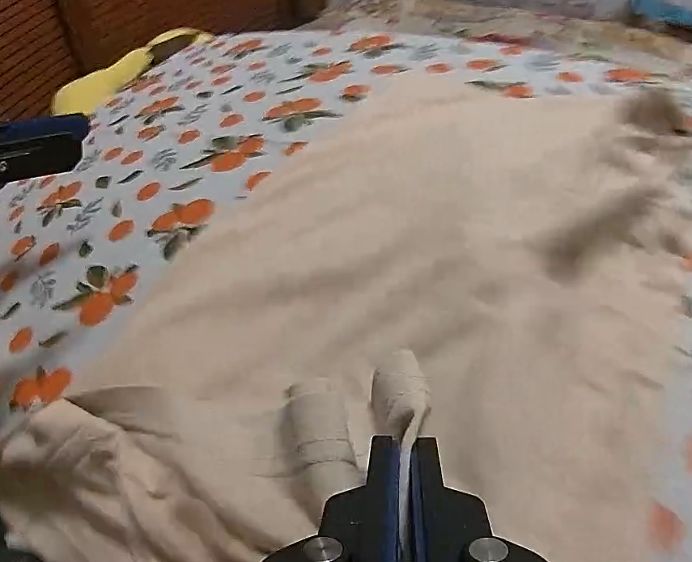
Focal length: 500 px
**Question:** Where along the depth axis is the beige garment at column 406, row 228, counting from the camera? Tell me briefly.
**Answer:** It's about 20.9 cm away.

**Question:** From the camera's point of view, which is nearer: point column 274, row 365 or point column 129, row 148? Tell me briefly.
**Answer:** I'd say point column 274, row 365.

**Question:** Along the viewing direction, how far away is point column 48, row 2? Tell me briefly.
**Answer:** Depth: 78.1 cm.

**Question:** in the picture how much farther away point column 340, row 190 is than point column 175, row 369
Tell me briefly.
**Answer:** I'd say 6.2 cm.

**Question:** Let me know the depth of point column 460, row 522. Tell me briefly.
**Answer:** Looks like 8.0 cm.

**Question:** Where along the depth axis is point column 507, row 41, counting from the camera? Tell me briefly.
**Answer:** The depth is 106.8 cm.

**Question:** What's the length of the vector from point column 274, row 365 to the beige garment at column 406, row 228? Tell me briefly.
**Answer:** I get 8.0 cm.

